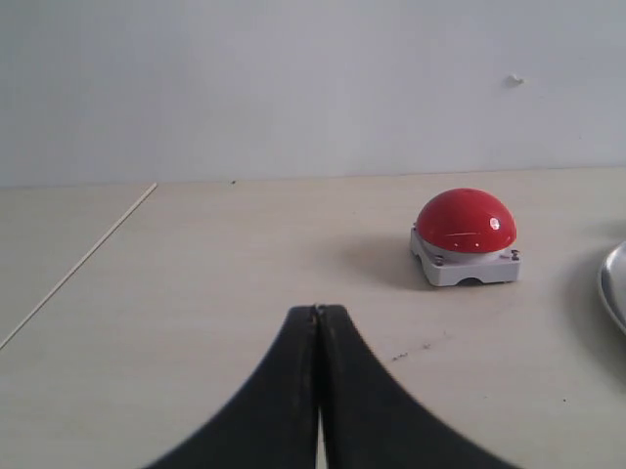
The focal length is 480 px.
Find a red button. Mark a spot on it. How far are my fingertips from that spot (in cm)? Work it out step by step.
Where the fingertips would meet: at (318, 340), depth ≈ 12.0 cm
Red button: at (464, 220), depth ≈ 44.3 cm
Ahead = object depth - fingertip depth = 44.3 - 12.0 = 32.3 cm
Right of the fingertips ≈ 13.8 cm
Down from the fingertips ≈ -2.5 cm
Total distance = √(ahead² + right² + down²) = √(32.3² + 13.8² + (-2.5)²) = 35.2 cm
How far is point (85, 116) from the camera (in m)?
0.709
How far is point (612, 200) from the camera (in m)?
0.572
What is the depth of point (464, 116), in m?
0.650
